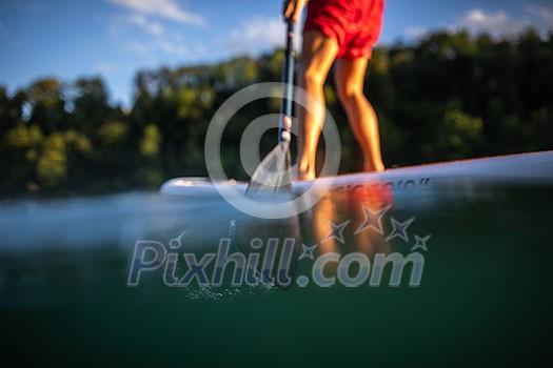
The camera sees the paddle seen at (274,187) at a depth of 154.2 cm.
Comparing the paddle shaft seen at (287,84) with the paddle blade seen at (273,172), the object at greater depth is the paddle shaft.
